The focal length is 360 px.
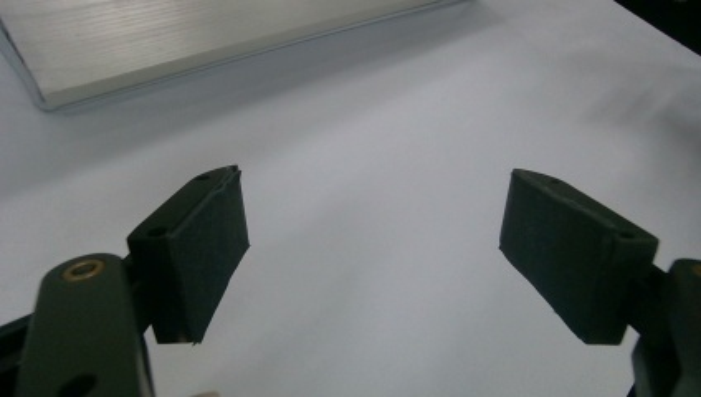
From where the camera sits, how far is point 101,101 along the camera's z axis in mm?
210

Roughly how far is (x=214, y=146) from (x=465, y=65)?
0.753ft

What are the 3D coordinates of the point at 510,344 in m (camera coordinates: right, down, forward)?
(0.084, 0.077, 0.188)

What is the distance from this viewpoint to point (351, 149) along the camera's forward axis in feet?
0.775

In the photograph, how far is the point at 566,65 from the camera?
0.361 m

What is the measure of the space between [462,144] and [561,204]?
18.7cm

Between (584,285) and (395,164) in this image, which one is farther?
(395,164)

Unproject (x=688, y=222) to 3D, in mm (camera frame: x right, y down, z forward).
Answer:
(262, 18, 276)

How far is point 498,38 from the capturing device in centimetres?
35.6

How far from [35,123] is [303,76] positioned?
0.526ft

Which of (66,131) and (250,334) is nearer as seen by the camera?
(250,334)

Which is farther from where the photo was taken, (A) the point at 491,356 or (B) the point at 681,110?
(B) the point at 681,110

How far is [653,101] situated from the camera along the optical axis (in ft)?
1.189

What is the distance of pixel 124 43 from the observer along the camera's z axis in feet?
0.720

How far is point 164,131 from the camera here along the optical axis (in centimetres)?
20.9

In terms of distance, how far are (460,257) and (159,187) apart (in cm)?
17.2

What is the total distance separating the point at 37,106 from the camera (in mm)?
198
